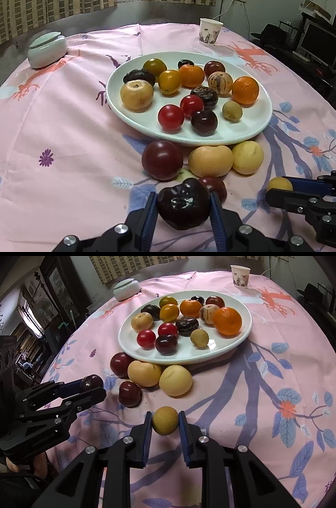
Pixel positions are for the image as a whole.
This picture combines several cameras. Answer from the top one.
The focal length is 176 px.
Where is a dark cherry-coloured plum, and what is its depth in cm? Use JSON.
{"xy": [184, 206], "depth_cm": 10.5}
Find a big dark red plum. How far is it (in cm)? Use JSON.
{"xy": [162, 159], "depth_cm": 15.9}
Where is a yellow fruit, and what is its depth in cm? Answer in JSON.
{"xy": [247, 157], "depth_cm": 17.5}
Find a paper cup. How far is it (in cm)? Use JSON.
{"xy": [210, 30], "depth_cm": 42.9}
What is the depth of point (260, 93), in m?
0.267
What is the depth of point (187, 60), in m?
0.312
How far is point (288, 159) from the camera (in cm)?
21.6
